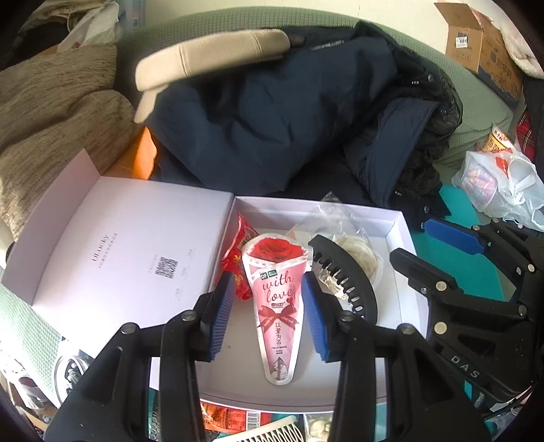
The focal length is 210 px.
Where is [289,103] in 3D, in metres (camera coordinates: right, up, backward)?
(0.022, 0.116, -0.187)

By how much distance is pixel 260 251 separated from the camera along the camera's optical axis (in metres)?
0.21

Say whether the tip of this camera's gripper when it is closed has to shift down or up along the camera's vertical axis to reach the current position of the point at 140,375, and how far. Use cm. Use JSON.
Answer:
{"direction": "down", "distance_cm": 2.0}

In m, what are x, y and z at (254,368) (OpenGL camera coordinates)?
(-0.014, -0.152, -0.174)

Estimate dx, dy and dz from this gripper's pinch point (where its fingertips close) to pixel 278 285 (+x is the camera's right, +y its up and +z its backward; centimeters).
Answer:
(1.0, -2.9, -6.2)

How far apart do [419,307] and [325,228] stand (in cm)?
14.5

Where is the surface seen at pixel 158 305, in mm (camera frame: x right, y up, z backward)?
(-96, -75, -154)

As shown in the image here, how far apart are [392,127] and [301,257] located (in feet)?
0.60

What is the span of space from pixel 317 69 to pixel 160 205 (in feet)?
0.76

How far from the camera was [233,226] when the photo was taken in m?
0.23

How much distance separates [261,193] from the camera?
23.7 centimetres

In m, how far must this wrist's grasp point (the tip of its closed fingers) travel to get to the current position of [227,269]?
0.08

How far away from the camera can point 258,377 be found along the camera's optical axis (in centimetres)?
16.7

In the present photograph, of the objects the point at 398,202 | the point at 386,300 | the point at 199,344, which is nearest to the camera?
the point at 199,344

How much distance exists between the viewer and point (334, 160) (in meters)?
0.27

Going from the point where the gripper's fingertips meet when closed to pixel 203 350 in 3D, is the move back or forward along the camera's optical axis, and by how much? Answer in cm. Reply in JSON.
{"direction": "back", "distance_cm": 6.6}

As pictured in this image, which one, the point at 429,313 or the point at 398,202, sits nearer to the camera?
the point at 429,313

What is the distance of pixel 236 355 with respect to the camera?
0.596 ft

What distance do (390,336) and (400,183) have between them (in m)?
0.28

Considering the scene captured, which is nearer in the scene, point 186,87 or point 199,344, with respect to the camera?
point 199,344

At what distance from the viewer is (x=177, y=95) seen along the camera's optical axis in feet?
0.62

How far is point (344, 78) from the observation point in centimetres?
17.2

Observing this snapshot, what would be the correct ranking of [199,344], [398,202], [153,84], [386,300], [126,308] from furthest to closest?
[398,202]
[386,300]
[153,84]
[126,308]
[199,344]

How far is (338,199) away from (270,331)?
16.9 cm

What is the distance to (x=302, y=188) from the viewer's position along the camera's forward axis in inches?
10.08

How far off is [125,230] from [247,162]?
0.506 feet

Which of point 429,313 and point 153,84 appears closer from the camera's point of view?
point 429,313
